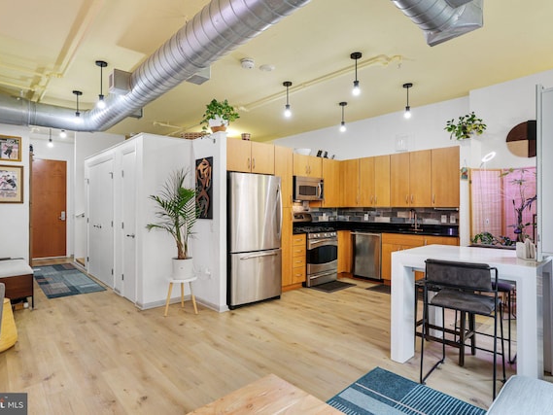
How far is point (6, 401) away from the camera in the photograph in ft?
7.25

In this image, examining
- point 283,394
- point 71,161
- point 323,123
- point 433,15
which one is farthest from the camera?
point 71,161

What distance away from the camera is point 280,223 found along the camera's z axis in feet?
15.6

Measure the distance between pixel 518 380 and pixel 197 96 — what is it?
16.6ft

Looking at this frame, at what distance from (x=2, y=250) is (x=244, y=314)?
4454mm

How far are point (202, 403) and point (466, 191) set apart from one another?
14.5ft

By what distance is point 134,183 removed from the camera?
14.5ft

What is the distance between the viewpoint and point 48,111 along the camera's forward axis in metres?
5.02

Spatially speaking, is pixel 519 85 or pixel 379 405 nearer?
pixel 379 405

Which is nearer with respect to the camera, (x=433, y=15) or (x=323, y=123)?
(x=433, y=15)

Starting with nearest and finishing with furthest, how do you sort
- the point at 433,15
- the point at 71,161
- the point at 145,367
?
the point at 433,15 → the point at 145,367 → the point at 71,161

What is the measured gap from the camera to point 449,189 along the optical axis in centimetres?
506

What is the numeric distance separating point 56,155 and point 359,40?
7.97 metres

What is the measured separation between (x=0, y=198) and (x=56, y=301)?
87.4 inches

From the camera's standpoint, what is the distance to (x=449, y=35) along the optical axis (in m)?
2.52

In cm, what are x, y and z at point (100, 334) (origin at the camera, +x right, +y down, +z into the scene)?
(-184, 133, 342)

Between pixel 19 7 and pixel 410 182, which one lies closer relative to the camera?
pixel 19 7

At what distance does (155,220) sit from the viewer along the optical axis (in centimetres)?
437

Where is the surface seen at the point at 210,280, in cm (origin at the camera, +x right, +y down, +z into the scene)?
(-87, 96, 434)

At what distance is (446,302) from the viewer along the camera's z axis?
8.05 ft

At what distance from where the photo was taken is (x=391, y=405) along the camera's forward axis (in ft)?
7.34

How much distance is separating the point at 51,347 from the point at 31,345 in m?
0.22

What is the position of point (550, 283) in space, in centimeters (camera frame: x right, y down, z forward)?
(215, 59, 262)
